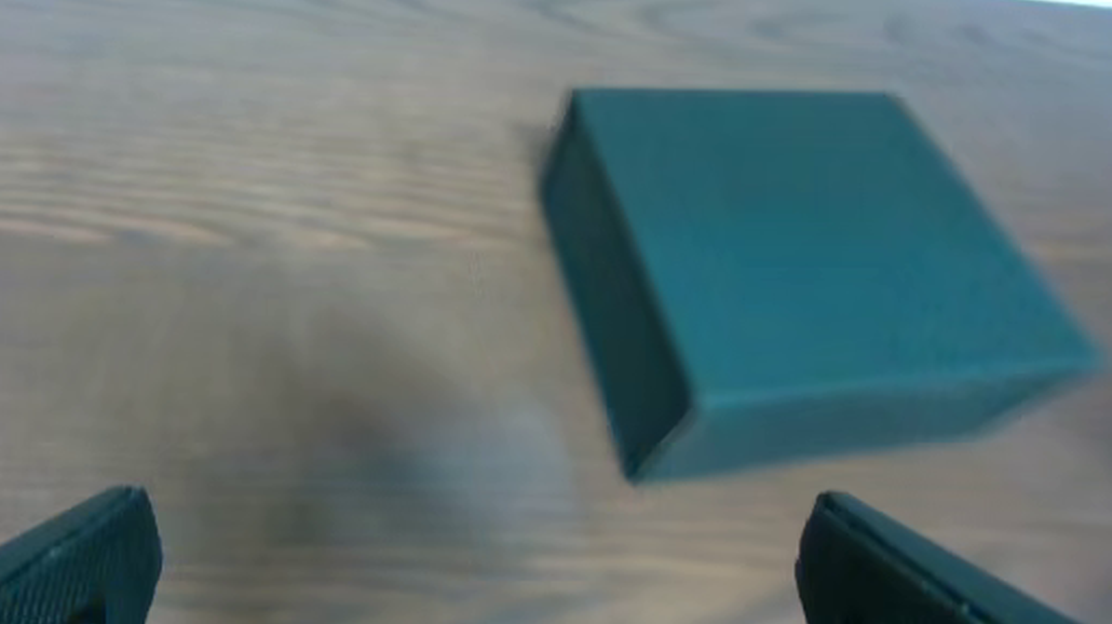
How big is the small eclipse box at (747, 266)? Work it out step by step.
Real span ≈ 21.2 cm
Edge pixels: (571, 292), (1001, 230)
Span in pixels = sqrt((1001 - 571)^2 + (292 - 230)^2) = 434 px
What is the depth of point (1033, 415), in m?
0.382
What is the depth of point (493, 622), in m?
0.276
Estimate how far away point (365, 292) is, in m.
0.360
